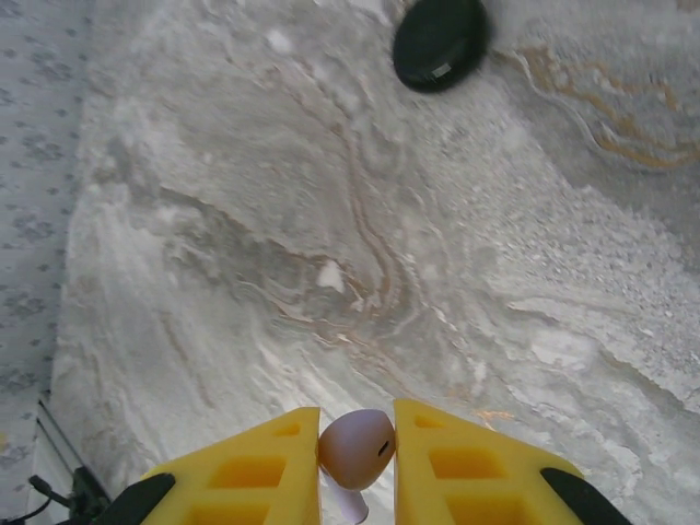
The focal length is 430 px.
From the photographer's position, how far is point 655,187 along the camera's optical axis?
0.507ft

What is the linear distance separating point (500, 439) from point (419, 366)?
146 mm

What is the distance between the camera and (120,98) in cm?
50.1

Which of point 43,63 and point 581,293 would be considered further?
point 43,63

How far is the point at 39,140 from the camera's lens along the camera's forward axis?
609 mm

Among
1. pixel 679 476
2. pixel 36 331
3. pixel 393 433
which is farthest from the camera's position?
pixel 36 331

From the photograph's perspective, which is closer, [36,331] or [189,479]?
[189,479]

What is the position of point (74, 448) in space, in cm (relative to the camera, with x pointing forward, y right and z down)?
(54.4, -35.6, 24.0)

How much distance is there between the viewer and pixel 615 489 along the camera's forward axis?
0.517ft

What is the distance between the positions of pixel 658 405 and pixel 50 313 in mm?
764

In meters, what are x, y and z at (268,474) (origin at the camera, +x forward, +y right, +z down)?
(0.072, -0.014, 0.036)

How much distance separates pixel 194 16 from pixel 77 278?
38.0 cm

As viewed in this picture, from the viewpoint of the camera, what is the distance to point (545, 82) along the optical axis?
0.18 m

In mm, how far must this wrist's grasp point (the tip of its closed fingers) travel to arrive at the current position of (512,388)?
116

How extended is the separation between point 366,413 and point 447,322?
0.419 ft

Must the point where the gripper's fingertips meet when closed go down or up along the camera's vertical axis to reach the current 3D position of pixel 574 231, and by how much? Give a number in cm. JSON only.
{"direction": "up", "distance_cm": 4.8}

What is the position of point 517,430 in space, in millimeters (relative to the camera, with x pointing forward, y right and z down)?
(182, 71, 72)

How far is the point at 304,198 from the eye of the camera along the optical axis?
0.916 ft

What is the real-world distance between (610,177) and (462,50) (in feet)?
0.28

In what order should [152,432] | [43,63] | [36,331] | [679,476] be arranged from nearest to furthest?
1. [679,476]
2. [152,432]
3. [43,63]
4. [36,331]

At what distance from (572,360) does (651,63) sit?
0.380 feet

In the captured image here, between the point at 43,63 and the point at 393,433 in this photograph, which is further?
the point at 43,63

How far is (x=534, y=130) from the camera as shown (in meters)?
0.18

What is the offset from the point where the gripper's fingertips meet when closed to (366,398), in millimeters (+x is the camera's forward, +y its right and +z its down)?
(143, 8, 40)

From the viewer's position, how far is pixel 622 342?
0.520ft

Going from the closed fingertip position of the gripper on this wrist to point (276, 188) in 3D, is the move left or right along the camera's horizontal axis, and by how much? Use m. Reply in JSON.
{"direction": "left", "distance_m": 0.054}

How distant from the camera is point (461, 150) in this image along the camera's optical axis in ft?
0.68
